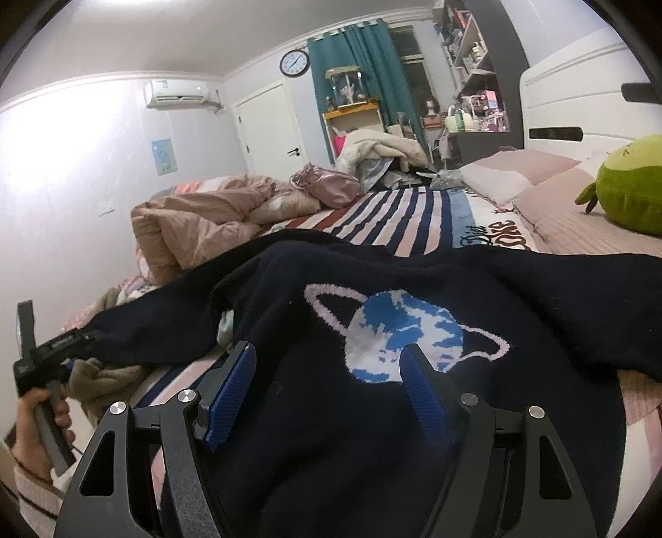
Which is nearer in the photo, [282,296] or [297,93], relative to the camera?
[282,296]

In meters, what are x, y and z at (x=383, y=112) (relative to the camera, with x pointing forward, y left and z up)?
(2.295, -0.616, 1.832)

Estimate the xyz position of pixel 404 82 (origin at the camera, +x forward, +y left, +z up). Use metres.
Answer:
(2.044, -0.844, 2.146)

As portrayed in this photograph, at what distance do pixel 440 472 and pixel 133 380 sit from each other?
1.319 feet

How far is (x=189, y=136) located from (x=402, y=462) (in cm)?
337.6

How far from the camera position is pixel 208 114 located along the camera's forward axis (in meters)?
2.58

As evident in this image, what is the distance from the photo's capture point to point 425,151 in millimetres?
2370

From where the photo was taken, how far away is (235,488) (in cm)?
13.8

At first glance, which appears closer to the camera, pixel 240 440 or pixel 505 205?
pixel 240 440

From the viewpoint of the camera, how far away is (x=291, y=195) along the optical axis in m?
1.08

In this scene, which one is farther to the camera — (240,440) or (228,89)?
(228,89)

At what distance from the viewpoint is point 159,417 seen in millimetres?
60

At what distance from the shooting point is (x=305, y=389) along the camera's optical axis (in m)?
0.22

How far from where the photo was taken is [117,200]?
5.470 ft

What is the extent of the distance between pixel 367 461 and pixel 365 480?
0.02m

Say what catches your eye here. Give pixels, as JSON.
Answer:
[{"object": "striped bed", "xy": [397, 215]}]

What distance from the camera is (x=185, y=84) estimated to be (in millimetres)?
1997

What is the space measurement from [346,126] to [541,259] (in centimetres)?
281.2
